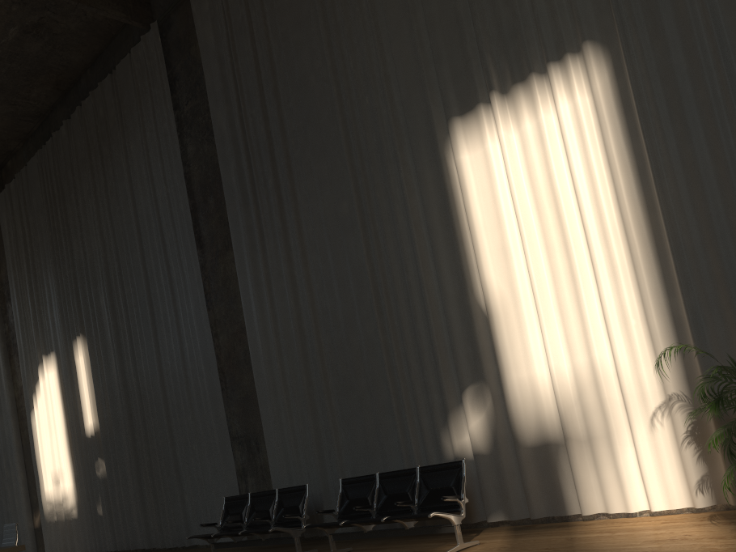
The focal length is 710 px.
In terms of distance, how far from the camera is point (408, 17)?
8.61 metres

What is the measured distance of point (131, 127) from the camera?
12.9 metres

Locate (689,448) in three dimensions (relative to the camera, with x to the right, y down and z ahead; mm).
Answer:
(2802, 1497, 6088)

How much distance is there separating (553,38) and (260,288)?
5140 millimetres

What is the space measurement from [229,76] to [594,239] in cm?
637

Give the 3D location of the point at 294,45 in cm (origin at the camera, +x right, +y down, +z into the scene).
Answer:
(-98, -302, 996)

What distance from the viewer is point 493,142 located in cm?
774

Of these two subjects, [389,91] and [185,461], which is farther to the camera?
[185,461]

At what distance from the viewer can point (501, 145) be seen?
7.58m

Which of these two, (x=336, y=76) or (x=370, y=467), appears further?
(x=336, y=76)

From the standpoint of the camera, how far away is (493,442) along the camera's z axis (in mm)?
7434

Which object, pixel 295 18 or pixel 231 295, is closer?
pixel 295 18

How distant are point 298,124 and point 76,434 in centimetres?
846

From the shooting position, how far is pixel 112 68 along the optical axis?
13.8 meters

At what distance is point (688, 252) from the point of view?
20.6 ft

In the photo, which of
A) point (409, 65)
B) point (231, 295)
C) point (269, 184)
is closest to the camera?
point (409, 65)

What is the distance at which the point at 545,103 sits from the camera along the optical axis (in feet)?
24.2

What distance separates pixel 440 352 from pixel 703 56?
373 centimetres

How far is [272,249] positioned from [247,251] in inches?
21.0

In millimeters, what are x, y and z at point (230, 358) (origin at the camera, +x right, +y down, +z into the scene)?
(-2159, 1291, 11029)

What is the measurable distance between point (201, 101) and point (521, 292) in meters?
6.74

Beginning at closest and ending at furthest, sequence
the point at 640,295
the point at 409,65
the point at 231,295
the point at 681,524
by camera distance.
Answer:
the point at 681,524 < the point at 640,295 < the point at 409,65 < the point at 231,295

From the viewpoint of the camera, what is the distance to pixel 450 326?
7.90m
